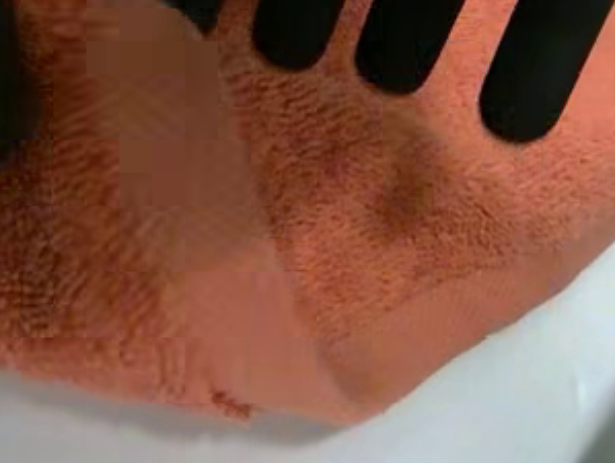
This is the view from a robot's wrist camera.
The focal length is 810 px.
How far is point 579,367 from where the picture was taken (cm)? Answer in JSON.
Answer: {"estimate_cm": 21}
How far is point 365,461 from where the picture was taken (cm)? Answer in JSON.
Answer: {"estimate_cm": 15}
How far is point 564,441 from where the picture was taken (cm)? Answer in JSON.
Answer: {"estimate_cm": 19}
How far is point 305,441 from where the picture was taken (cm)? Answer in JSON.
Answer: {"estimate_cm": 14}
How far is point 469,410 from where the picture was taken (cm)? Answer in JSON.
Answer: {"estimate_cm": 17}
How far is point 511,348 from where the picture was taken (cm)? Answer in JSON.
Answer: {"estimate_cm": 19}
What distance separates point 365,461 from point 511,348 (cm)? Answer in JSON.
Answer: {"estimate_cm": 6}
